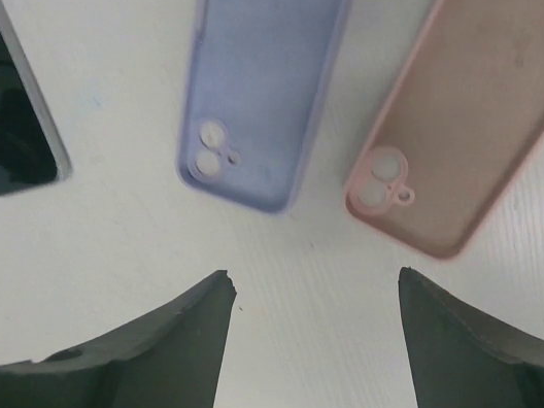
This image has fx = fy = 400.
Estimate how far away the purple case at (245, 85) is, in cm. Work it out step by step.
Actual size ≈ 7.9 cm
Edge pixels: (189, 78), (323, 96)
Size in pixels = √((323 - 189)² + (96 - 78)²) = 135 px
Depth = focal length × actual size / size in pixels = 400 × 7.9 / 135 = 23.4 cm
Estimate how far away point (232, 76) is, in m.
0.22
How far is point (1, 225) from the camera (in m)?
0.30
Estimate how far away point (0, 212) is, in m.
0.30
